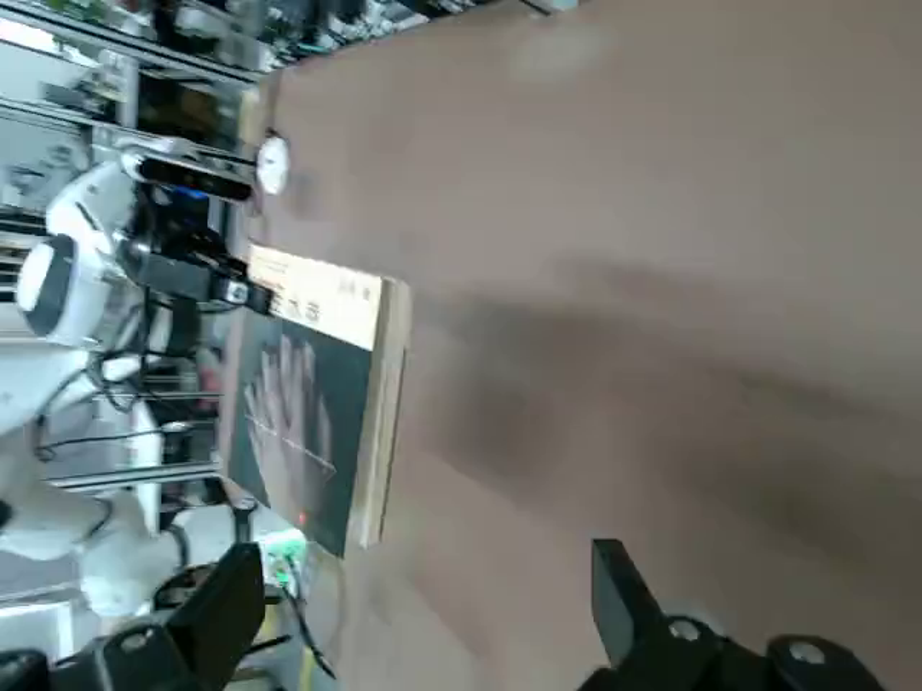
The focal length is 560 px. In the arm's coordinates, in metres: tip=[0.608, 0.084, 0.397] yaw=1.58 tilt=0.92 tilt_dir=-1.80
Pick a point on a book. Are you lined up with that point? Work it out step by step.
Book: pixel (309, 418)
Where the gripper would land if lowered vertically: (888, 444)
Gap right in the picture: about -0.286 m
Gap up in the picture: about 0.022 m
Picture right, in the arm's axes = (cos(yaw), sin(yaw)) = (cos(1.58), sin(1.58)) = (-0.009, 1.000)
Picture up, in the arm's axes = (-sin(yaw), cos(yaw)) = (-1.000, -0.009)
Move = gap right * picture right + gap up * picture up = -0.286 * (-0.009, 1.000) + 0.022 * (-1.000, -0.009) = (-0.019, -0.286) m
Target = tip + move = (0.608, 0.084) + (-0.019, -0.286) = (0.589, -0.202) m
Distance to move = sqrt((-0.019)^2 + (-0.286)^2) = 0.287 m
Lined up (within 0.02 m)? 0.287 >= 0.02, so no
